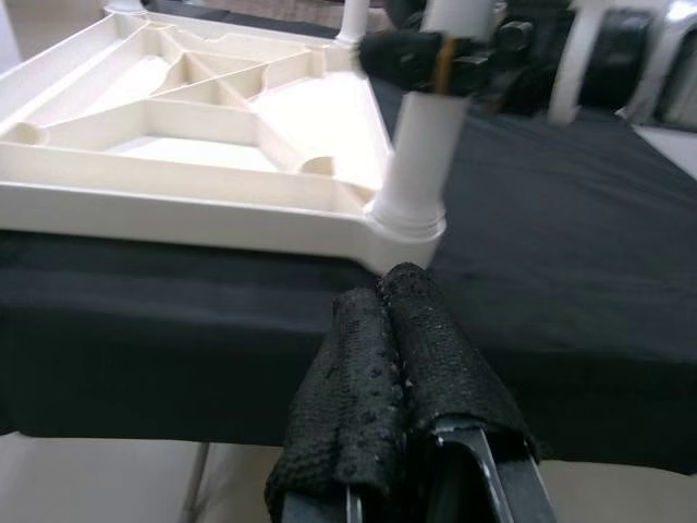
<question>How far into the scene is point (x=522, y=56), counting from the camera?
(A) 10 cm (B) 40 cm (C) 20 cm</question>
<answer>C</answer>
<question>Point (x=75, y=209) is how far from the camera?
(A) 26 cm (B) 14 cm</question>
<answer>A</answer>
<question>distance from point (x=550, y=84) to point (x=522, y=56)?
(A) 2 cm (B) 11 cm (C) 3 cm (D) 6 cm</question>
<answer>A</answer>
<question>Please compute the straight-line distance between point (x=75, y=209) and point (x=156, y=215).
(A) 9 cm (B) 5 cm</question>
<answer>B</answer>
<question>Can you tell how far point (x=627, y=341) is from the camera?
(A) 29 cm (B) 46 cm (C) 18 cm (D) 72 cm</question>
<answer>A</answer>
